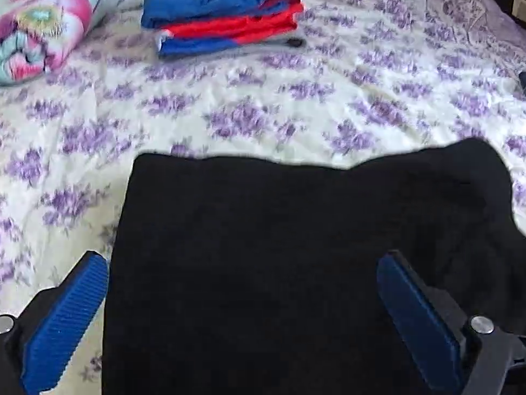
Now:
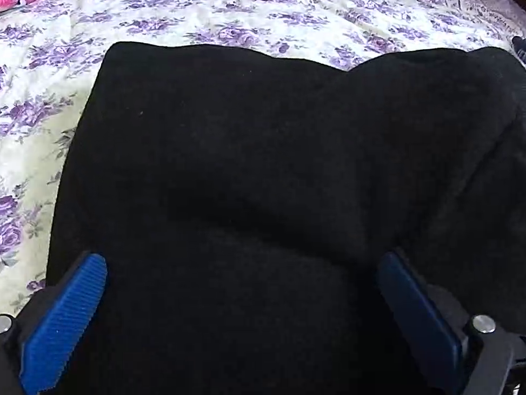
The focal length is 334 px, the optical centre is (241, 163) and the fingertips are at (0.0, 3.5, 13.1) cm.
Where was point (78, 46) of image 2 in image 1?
[105, 129]
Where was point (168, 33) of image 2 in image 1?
[186, 115]
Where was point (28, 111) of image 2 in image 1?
[68, 201]
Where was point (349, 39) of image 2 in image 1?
[353, 110]
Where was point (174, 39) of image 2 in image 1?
[192, 122]
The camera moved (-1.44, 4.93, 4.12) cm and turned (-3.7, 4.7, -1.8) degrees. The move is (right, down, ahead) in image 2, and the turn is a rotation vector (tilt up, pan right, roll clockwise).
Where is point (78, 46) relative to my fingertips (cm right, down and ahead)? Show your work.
In image 1: (105, 129)
Lens distortion: too large to triangulate
Estimated depth ≈ 27.6 cm
Right of the camera ≈ -15.6 cm
Down from the camera ≈ -11.1 cm
Offset = (right, down, depth) − fingertips = (-15.6, -11.1, 27.6) − (0.0, 3.5, 13.1) = (-15.6, -14.6, 14.5) cm
Would the fingertips close on that exact spot? no
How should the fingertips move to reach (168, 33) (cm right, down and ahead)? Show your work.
In image 1: (186, 115)
Lens distortion: too large to triangulate
Estimated depth ≈ 30.0 cm
Right of the camera ≈ -7.1 cm
Down from the camera ≈ -12.5 cm
Offset = (right, down, depth) − fingertips = (-7.1, -12.5, 30.0) − (0.0, 3.5, 13.1) = (-7.1, -16.0, 16.9) cm
Would the fingertips close on that exact spot? no
